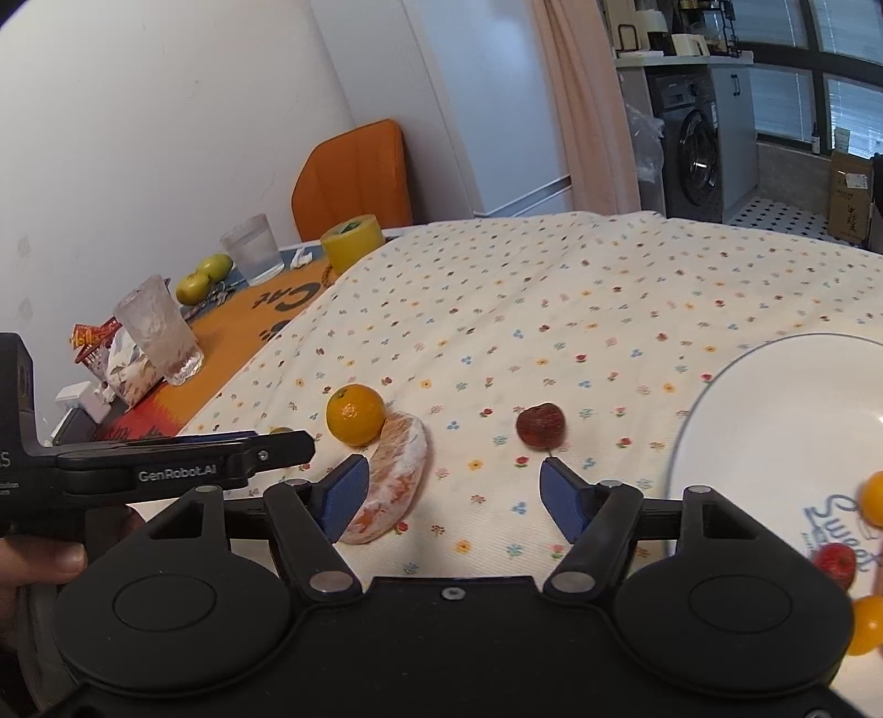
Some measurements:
Query: If this photo were flipped left-to-right, would the orange at (357, 410) appear to the left or right of the red fruit at (538, 425)?
Result: right
Query: If a vertical line is drawn on the image halfway between the red fruit at (538, 425) and the orange at (357, 410), is the orange at (357, 410) to its left or right?
Result: left
